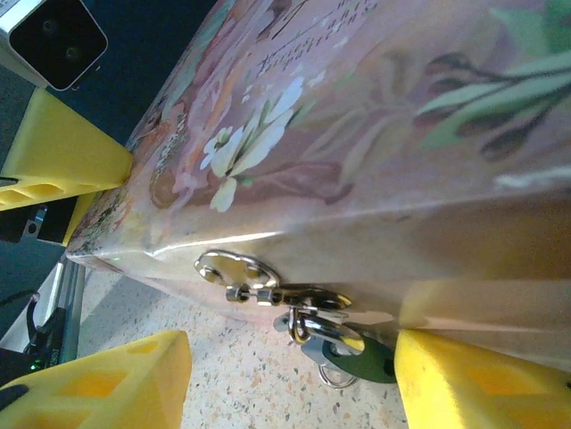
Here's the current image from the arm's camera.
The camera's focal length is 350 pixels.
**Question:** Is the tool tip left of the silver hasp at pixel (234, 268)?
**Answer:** nope

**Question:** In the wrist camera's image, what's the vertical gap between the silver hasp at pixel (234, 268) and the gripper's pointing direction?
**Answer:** up by 3.3cm

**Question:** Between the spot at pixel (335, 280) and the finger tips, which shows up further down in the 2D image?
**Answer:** the finger tips

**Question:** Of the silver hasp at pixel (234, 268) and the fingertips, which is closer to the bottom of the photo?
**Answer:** the fingertips

